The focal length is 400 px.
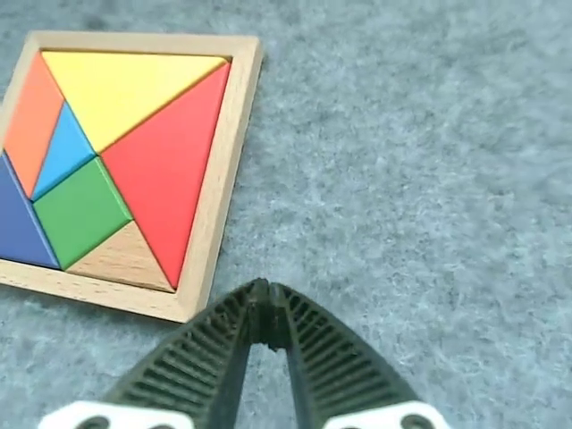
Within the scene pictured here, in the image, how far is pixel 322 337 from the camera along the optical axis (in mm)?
97

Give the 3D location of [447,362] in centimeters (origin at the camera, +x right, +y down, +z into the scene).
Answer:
(5.0, 4.9, 13.5)

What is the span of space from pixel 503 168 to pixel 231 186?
0.336 ft

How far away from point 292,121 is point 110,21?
4.43 inches

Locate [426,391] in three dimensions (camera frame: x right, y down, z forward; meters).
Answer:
(0.043, 0.058, 0.134)

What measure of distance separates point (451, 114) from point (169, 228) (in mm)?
118

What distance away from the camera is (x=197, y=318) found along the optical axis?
0.332 ft

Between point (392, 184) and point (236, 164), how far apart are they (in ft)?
0.205

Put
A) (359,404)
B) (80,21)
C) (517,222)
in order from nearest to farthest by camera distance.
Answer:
(359,404)
(517,222)
(80,21)

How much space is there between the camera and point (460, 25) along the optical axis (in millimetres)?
165

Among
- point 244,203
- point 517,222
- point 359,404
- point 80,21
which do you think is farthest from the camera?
point 80,21

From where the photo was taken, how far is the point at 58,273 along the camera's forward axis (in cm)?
16.1

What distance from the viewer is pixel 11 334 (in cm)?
16.8

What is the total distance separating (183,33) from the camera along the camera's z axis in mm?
191

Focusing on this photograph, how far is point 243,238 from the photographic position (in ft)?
0.524

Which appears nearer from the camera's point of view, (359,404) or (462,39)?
(359,404)

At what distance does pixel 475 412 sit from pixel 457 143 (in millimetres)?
93

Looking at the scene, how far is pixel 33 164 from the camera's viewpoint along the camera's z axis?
176mm

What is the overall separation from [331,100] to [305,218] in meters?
0.051

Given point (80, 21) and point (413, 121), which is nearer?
point (413, 121)

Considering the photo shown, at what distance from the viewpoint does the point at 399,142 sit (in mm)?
157

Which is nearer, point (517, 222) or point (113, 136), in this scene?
point (517, 222)

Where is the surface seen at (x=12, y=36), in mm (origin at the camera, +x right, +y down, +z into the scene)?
(-150, -95, 212)
